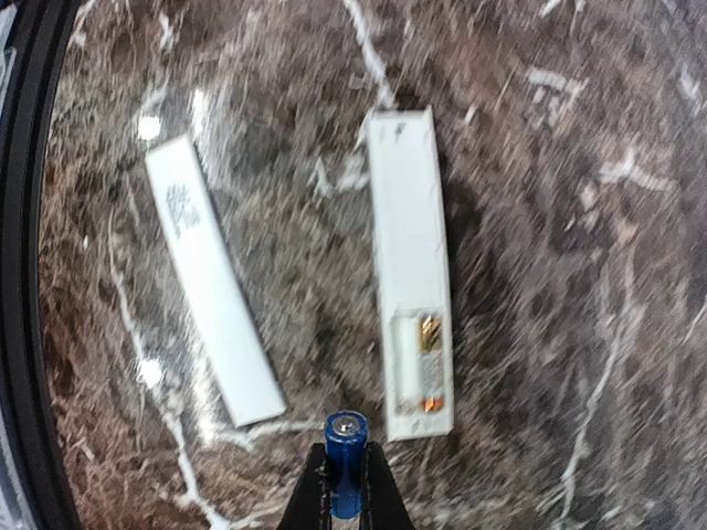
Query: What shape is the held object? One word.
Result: Cylindrical
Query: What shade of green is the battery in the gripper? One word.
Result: Blue
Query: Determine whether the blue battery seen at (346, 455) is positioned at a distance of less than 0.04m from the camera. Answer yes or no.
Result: No.
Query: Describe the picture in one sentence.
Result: A black gripper holds a blue battery above a brown marbled surface, where a white device with an open battery compartment lies beside a long white cover.
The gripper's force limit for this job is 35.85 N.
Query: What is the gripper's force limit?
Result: 35.85 N
